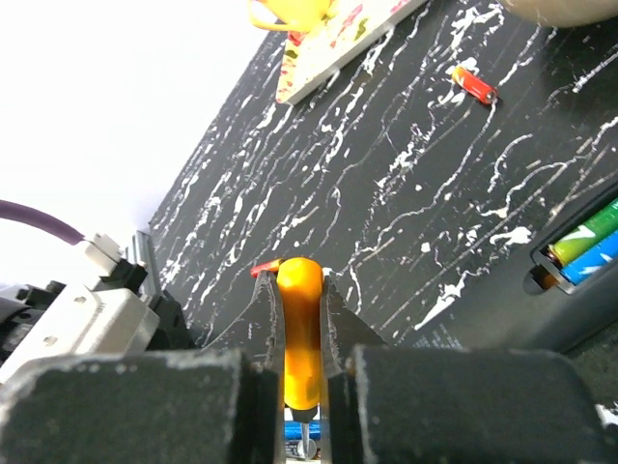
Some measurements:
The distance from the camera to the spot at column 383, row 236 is 270 millimeters.
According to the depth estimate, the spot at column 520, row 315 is 165 millimeters from the camera.
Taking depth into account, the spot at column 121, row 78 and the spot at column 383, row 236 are 614 millimeters apart.
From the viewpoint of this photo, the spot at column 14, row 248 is 698 millimeters away.
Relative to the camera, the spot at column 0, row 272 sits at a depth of 704 millimeters.
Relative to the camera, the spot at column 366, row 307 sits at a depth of 253 millimeters.
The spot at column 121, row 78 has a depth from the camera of 658 millimeters.
